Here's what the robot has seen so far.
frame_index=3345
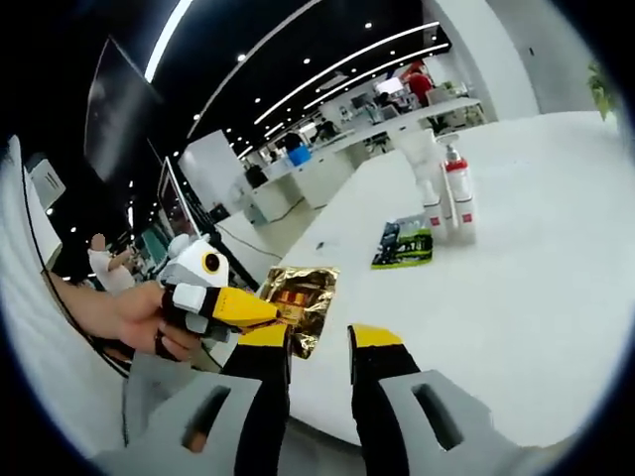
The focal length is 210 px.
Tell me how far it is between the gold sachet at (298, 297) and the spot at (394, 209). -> 436 mm
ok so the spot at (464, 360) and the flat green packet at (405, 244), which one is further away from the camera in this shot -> The flat green packet at (405, 244)
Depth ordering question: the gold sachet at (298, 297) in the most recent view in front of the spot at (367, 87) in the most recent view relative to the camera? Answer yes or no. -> Yes
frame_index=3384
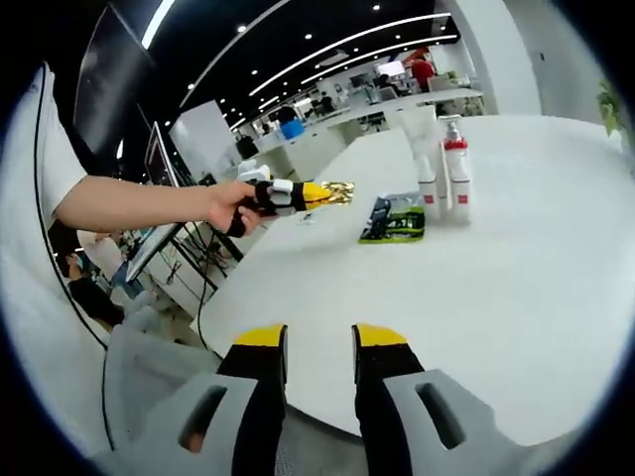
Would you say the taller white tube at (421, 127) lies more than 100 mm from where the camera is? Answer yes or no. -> Yes
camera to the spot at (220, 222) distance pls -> 312 mm
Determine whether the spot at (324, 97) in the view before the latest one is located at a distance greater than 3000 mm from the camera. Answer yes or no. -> Yes
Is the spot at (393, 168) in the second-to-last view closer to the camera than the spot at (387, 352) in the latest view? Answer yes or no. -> No
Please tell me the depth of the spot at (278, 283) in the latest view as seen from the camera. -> 373 mm
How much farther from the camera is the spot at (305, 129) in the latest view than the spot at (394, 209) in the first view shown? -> 2622 mm
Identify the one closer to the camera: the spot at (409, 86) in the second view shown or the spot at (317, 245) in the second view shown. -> The spot at (317, 245) in the second view shown
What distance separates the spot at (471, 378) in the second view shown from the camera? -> 122 mm
